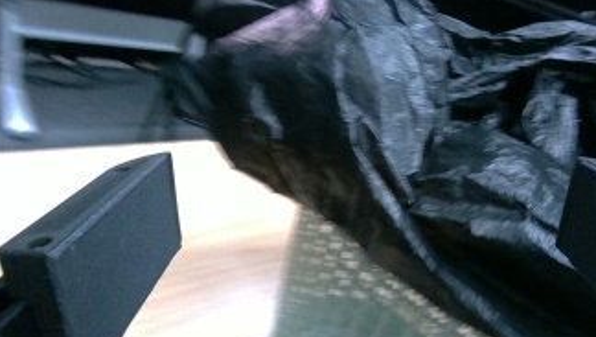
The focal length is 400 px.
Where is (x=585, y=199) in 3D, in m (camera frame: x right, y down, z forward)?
(0.063, 0.007, 0.082)

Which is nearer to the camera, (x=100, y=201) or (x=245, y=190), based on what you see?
(x=100, y=201)

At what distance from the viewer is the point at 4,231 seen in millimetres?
419

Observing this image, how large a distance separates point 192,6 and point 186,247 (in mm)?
1790

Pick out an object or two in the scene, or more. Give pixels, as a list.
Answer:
- bag (418, 120)

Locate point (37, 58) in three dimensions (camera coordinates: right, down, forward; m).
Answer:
(-1.202, -0.514, 1.920)

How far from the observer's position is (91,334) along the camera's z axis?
6.8 cm

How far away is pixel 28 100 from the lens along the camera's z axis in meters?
1.62

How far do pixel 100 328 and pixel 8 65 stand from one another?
191.5cm

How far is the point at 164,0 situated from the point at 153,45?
0.700 ft

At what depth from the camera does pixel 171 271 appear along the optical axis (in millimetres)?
438

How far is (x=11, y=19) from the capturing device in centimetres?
152.7

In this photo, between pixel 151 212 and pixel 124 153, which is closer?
pixel 151 212

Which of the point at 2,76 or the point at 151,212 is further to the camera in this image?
the point at 2,76

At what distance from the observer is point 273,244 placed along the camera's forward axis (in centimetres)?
52.2

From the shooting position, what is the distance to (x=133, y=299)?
0.262ft

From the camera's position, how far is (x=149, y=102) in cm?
191.5
